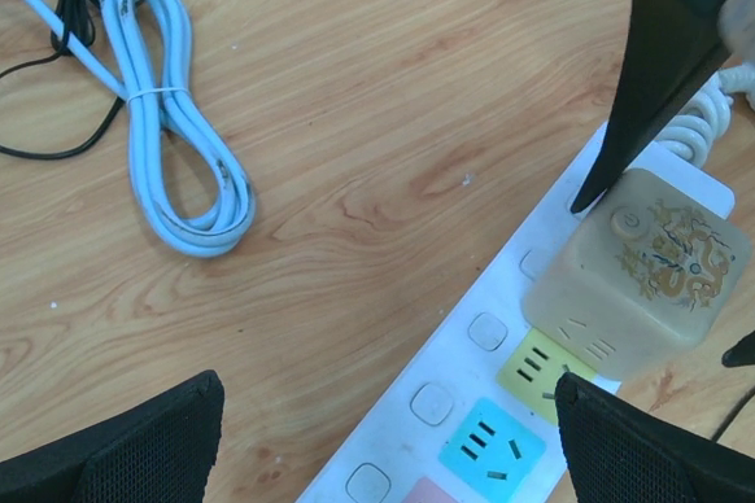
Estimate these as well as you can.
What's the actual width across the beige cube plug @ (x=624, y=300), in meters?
0.055
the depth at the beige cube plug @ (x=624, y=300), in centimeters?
19.3
